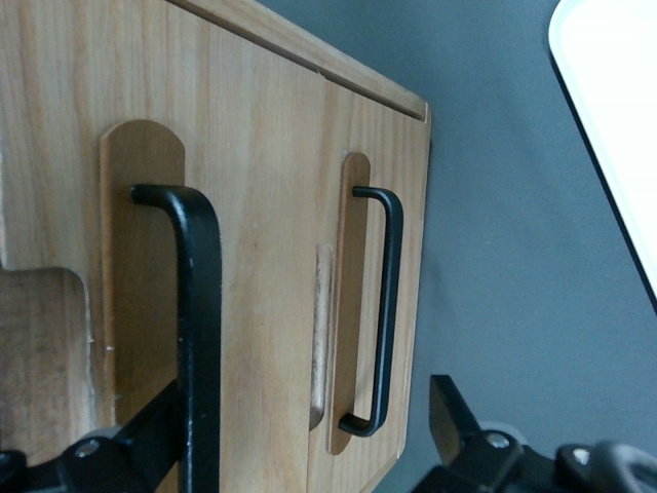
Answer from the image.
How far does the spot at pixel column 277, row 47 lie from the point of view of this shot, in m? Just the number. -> 0.192
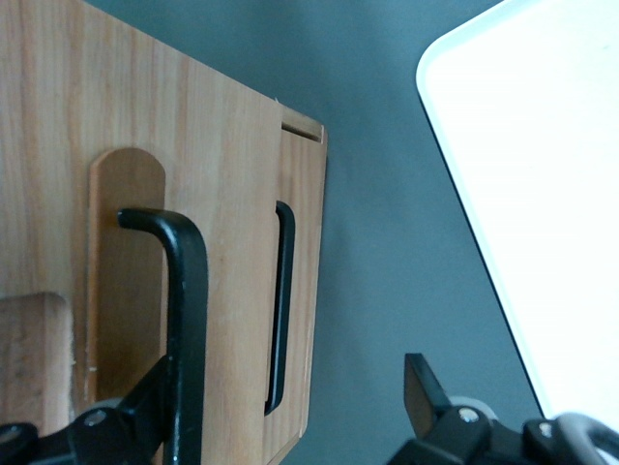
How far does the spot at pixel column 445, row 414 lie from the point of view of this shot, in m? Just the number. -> 0.100
